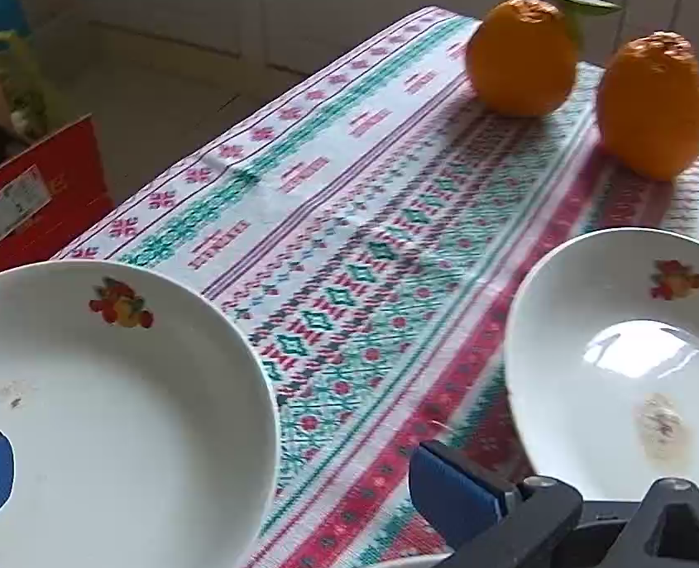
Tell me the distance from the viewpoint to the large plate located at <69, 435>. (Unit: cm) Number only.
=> 23
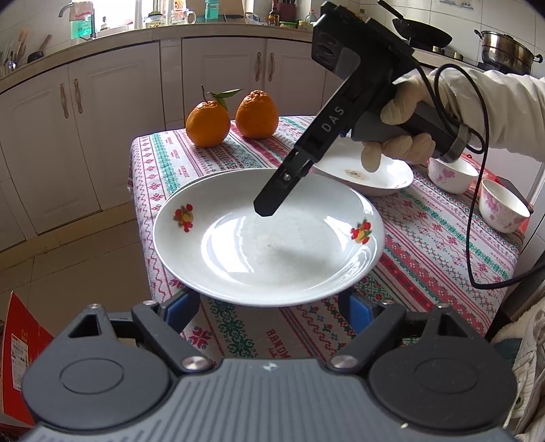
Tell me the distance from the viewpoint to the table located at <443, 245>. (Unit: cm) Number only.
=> 26
